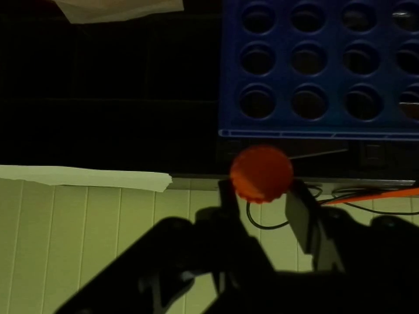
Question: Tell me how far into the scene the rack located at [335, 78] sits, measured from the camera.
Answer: It's 8.8 in away.

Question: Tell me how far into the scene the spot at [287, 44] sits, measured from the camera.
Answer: It's 9.1 in away.

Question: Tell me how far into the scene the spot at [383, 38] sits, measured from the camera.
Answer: It's 9.0 in away.

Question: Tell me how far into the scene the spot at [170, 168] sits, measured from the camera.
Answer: It's 18.7 in away.

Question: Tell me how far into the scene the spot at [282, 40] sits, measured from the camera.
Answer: It's 9.1 in away.

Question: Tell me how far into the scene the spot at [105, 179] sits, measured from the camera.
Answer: It's 21.3 in away.

